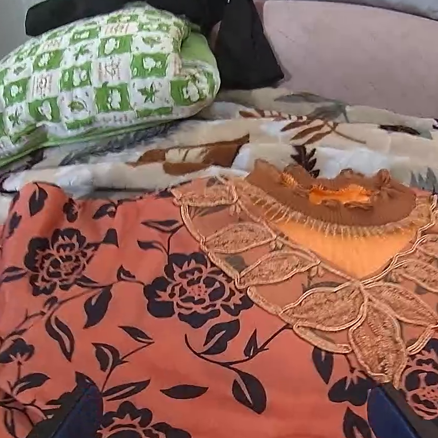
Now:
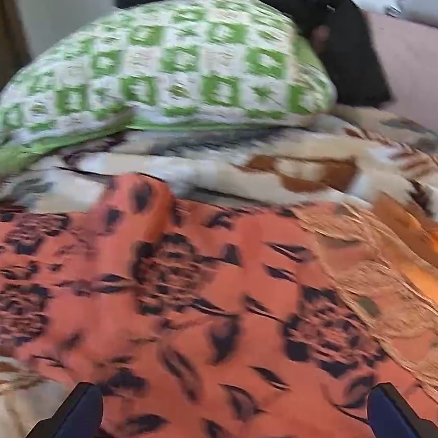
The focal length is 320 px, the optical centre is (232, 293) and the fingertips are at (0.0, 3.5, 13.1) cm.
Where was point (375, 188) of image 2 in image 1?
[254, 158]
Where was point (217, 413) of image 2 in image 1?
[86, 367]
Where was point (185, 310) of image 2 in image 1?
[69, 288]
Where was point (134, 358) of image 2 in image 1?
[27, 330]
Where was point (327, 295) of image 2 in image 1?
[195, 258]
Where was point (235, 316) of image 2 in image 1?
[109, 286]
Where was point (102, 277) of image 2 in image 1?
[4, 270]
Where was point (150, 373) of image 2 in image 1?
[38, 341]
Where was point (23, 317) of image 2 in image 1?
out of view
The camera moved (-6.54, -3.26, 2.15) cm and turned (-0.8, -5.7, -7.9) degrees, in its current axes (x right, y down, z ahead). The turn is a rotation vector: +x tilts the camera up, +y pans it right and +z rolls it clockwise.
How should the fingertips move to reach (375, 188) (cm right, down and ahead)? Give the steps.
In image 1: (254, 158)
Lens distortion: too large to triangulate
Depth ~ 28.2 cm
Right of the camera ~ 14.2 cm
Down from the camera ~ -10.3 cm
Offset = (right, down, depth) - fingertips = (14.2, -10.3, 28.2) - (0.0, 3.5, 13.1) = (14.2, -13.8, 15.1) cm
Between the fingers? no
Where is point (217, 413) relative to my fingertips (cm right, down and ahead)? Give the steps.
In image 1: (86, 367)
Lens distortion: too large to triangulate
Depth ~ 15.8 cm
Right of the camera ~ -0.8 cm
Down from the camera ~ 6.3 cm
Offset = (right, down, depth) - fingertips = (-0.8, 6.3, 15.8) - (0.0, 3.5, 13.1) = (-0.8, 2.8, 2.7) cm
Between the fingers? no
